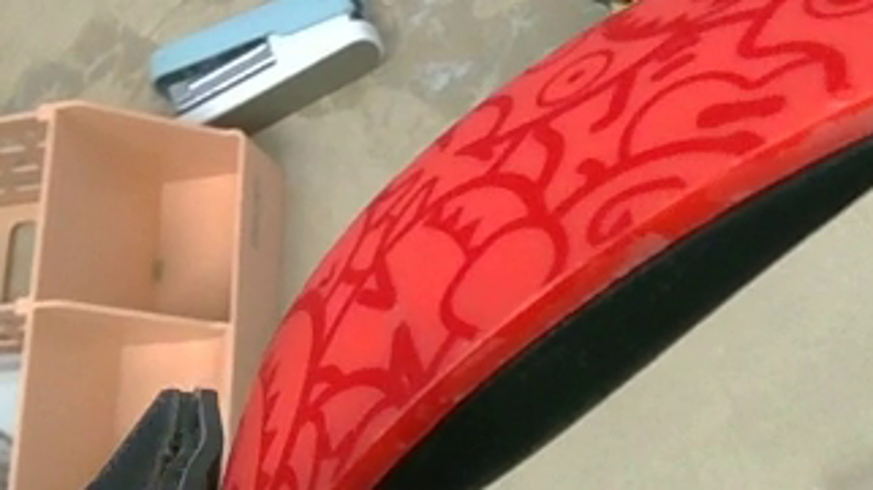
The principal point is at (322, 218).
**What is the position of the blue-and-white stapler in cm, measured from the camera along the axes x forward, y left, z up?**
(50.8, 1.3, 7.3)

